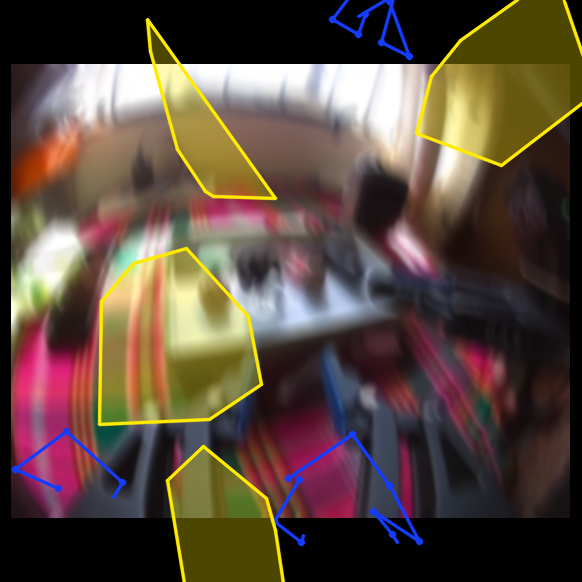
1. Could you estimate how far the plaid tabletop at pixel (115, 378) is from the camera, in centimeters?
12.3 centimeters
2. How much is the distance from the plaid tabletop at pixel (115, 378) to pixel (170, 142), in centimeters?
49.0 centimeters
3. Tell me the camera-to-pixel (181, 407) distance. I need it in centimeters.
12.7 centimeters
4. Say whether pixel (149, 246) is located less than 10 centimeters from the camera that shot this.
no
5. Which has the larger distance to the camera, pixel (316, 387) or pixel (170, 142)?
pixel (170, 142)
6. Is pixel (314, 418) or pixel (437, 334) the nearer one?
pixel (314, 418)
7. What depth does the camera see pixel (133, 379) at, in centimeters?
12.9 centimeters
